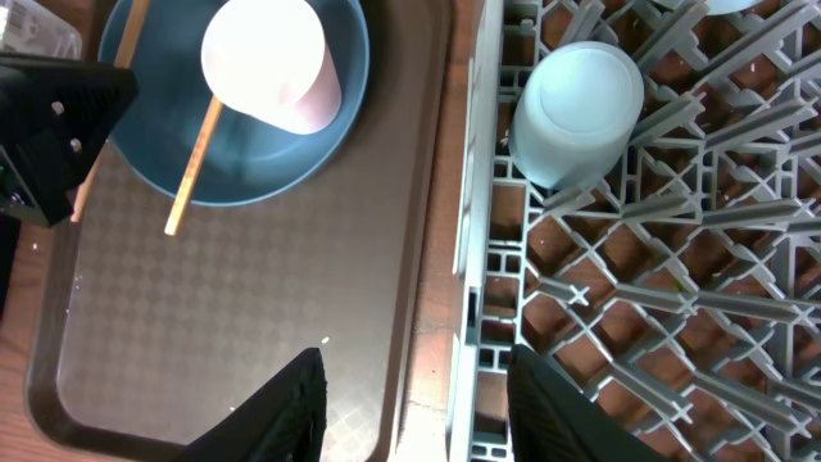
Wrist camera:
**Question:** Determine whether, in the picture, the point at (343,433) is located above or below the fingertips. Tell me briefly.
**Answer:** In the picture, the point at (343,433) is below the fingertips.

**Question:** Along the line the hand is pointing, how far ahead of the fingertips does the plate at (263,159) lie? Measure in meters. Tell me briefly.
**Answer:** The plate at (263,159): 0.250 m.

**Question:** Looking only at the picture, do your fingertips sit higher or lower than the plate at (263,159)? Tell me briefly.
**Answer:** In the picture, the fingertips appear lower than the plate at (263,159).

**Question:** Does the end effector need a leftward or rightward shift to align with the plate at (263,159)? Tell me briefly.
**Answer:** Left, I think.

